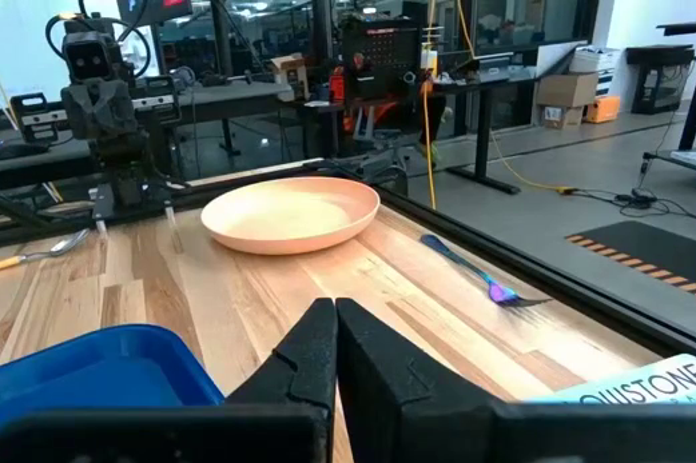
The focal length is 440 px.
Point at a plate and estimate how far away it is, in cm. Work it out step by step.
Position in the image: (286, 215)
Edges: (202, 216), (373, 216)
Apparent size = 373 - 202 = 171 px
Actual size ≈ 23.8 cm
Distance = focal length * actual size / apparent size = 440 * 23.8 / 171 = 61.2 cm
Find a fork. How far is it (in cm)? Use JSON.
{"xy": [504, 295], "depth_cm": 41.1}
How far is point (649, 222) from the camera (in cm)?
270.7
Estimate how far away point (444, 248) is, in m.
0.51
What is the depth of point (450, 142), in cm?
471.0
